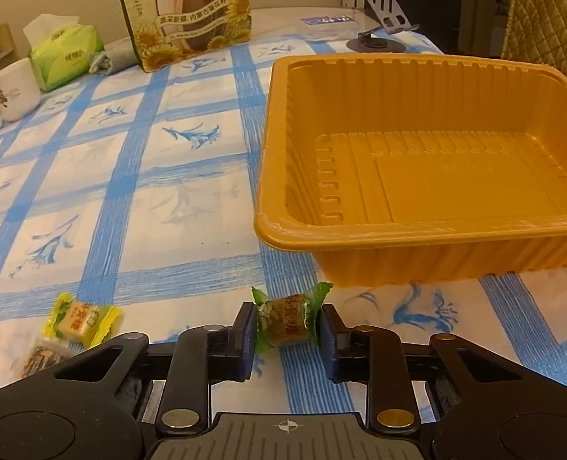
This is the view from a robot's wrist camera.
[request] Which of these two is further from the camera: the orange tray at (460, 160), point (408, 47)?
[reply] Point (408, 47) is further.
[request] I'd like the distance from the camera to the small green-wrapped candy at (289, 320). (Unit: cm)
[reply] Roughly 13 cm.
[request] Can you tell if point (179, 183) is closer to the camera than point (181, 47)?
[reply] Yes.
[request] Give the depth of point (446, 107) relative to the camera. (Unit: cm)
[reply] The camera is 29 cm from point (446, 107).
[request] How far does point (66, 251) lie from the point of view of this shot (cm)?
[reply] Maybe 24 cm.
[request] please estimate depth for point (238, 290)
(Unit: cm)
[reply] That's 20 cm.
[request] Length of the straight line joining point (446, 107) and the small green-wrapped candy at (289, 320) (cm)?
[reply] It comes to 25 cm.
